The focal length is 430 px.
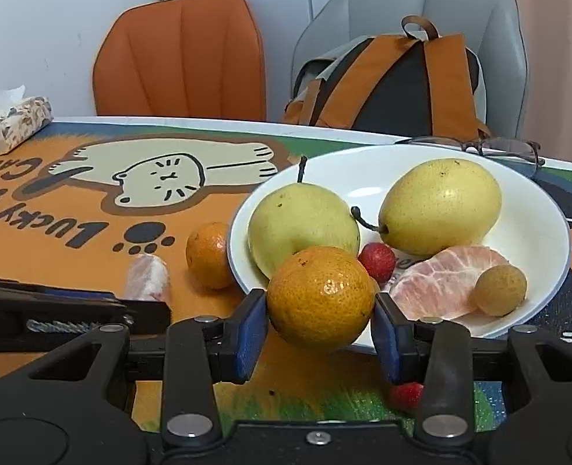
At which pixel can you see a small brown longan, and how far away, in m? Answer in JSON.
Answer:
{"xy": [500, 291], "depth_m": 0.194}

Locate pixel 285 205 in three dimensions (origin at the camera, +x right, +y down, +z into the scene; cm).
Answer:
(0.0, -1.4, 22.8)

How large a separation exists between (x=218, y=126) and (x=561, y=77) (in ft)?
3.93

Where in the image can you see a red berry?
(377, 261)

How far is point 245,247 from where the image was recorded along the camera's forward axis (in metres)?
0.25

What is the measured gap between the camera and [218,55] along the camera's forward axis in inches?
40.85

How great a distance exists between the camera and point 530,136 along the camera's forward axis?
128.7 cm

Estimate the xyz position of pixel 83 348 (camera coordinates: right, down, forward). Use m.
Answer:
(-0.045, 0.026, 0.086)

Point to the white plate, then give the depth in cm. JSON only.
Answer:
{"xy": [548, 219], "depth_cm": 23.3}

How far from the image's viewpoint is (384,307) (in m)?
0.12

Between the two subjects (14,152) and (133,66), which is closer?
(14,152)

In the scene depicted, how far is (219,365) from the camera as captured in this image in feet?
0.31

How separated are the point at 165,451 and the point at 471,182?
227 millimetres

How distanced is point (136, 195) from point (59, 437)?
379mm

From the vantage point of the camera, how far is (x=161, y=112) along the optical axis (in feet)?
3.66

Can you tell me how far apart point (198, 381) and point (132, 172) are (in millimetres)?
421

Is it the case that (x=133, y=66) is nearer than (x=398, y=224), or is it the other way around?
(x=398, y=224)

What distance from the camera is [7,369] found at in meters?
0.23

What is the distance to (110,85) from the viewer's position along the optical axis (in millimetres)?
1045

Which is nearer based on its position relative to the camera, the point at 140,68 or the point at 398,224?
the point at 398,224
